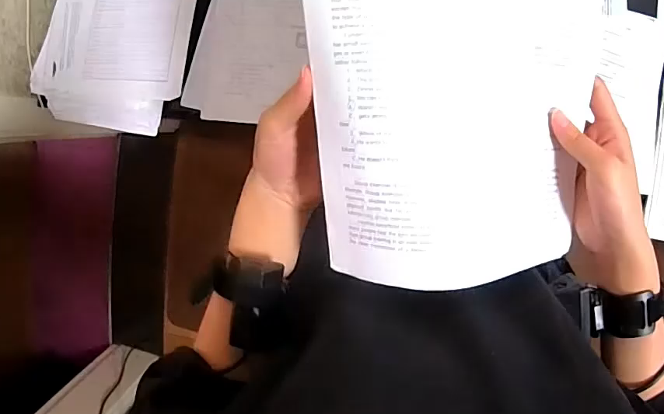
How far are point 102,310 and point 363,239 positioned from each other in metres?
1.581

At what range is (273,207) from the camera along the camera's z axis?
0.363 m

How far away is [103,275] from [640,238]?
1653mm

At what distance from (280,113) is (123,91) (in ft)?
1.601

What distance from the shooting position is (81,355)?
5.199ft

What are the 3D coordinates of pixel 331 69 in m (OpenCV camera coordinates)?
(-0.001, -0.080, 0.269)

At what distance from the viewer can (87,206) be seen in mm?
1543

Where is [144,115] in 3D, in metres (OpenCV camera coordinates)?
(-0.293, -0.145, 0.694)

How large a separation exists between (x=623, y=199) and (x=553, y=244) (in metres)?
0.069

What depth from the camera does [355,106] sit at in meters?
0.274

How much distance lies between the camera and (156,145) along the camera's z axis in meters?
1.513

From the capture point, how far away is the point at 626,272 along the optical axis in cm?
30.4

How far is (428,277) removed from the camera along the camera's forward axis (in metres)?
0.302

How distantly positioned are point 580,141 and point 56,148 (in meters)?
1.736

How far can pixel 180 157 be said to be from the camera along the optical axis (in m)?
1.495

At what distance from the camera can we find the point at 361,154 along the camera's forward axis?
28.3 centimetres

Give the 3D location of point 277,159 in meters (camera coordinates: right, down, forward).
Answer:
(-0.039, -0.034, 0.335)
